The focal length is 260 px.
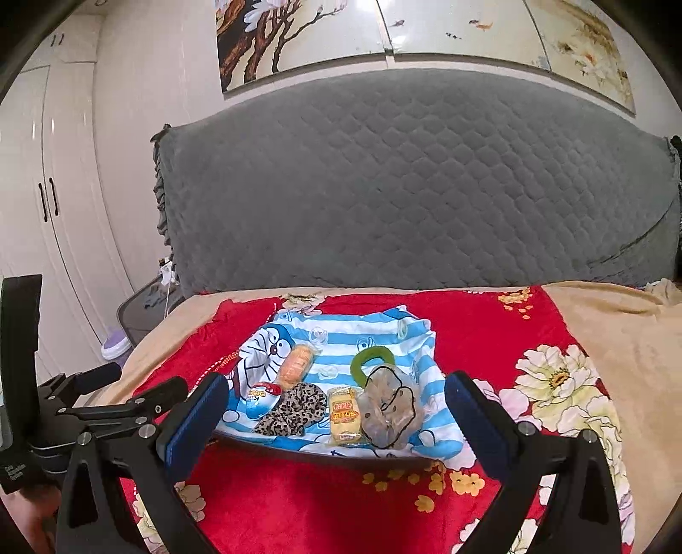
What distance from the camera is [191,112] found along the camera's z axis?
762 millimetres

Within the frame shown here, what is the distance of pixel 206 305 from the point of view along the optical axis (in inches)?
27.63

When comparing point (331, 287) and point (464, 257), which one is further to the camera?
point (331, 287)

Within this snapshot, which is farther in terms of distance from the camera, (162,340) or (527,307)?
(162,340)

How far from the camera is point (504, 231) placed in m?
0.56

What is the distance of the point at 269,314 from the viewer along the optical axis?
0.59 m

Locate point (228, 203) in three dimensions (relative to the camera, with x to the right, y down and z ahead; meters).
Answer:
(-0.316, -0.272, 0.680)

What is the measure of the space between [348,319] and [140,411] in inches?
14.85

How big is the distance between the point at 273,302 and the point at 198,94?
3.097 ft

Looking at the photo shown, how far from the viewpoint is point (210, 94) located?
0.71 meters

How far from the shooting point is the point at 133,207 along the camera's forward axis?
1.05m

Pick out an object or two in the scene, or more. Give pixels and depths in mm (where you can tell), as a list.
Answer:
- sheer scrunchie (389,407): 292 mm
- beige sheet (618,341)
- orange snack packet (295,362): 420 mm
- leopard scrunchie (294,409): 336 mm
- blue egg-shaped package (261,399): 340 mm
- grey quilted headboard (418,192): 575 mm

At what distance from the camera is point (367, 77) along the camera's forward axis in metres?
0.51

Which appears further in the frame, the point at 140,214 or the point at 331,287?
the point at 140,214

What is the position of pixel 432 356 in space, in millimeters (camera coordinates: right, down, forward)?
(135, 83, 349)

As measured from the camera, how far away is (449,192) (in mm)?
557

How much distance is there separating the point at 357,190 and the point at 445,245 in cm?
25.8

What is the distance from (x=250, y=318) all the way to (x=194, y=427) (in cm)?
53.9
